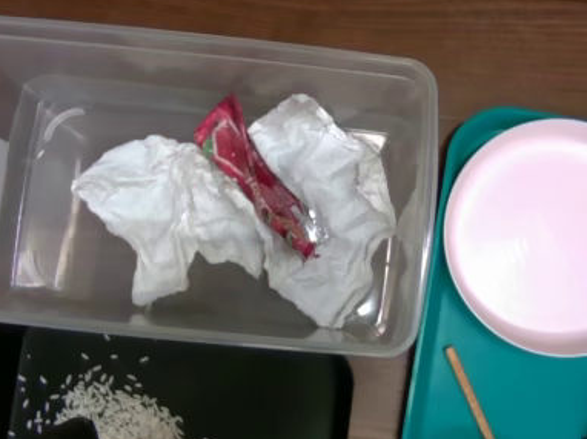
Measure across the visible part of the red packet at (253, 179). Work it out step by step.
Actual size ≈ 12.7 cm
Edges: (210, 112), (304, 258)
Apparent size = √((304 - 210)² + (258 - 112)²) = 174 px
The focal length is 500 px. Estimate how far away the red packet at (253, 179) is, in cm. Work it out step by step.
Distance = focal length × actual size / apparent size = 500 × 12.7 / 174 = 36.5 cm
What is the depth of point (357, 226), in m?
0.386
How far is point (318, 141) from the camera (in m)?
0.379
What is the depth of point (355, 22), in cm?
42.2
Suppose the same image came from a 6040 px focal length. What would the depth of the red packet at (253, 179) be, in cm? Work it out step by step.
Distance = focal length × actual size / apparent size = 6040 × 12.7 / 174 = 440.9 cm
